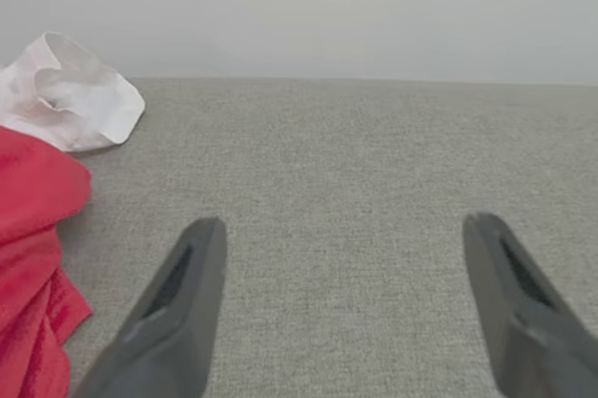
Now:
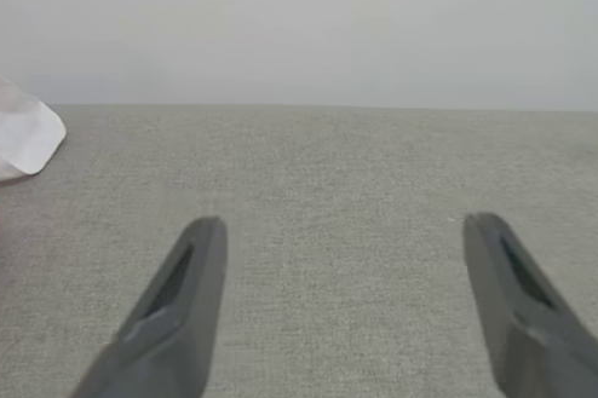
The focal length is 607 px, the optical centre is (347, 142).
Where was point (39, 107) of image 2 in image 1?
[117, 79]
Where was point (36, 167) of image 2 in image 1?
[122, 137]
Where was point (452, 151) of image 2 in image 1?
[526, 125]
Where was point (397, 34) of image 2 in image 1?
[454, 9]
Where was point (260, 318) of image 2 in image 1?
[359, 284]
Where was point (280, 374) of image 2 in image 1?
[384, 337]
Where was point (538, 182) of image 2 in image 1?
out of view
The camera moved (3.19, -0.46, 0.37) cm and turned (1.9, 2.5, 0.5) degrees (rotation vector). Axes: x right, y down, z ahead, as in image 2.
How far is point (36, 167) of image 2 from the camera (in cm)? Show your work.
Same point in image 1: (122, 137)
Lens distortion: small
With the camera's turn undone = (122, 137) rotated by (-1.9, -2.5, -0.5) degrees = (91, 159)
Shift in x = 91 − 36 = 55 px
Pixels from centre = 91 − 347 = -256 px
Depth = (focal length × move right − pixels from centre × move ahead) ÷ shift = (607 × 3.19 − (-256) × 0.37) ÷ 55 = (1936.33 − (-94.72)) ÷ 55 = 2031.05 ÷ 55 = 36.9 cm
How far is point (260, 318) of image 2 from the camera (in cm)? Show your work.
Same point in image 1: (359, 284)
Lens distortion: small
With the camera's turn undone = (359, 284) rotated by (-1.9, -2.5, -0.5) degrees = (334, 305)
Shift in x = 334 − 260 = 74 px
Pixels from centre = 334 − 347 = -13 px
Depth = (focal length × move right − pixels from centre × move ahead) ÷ shift = (607 × 3.19 − (-13) × 0.37) ÷ 74 = (1936.33 − (-4.81)) ÷ 74 = 1941.14 ÷ 74 = 26.2 cm
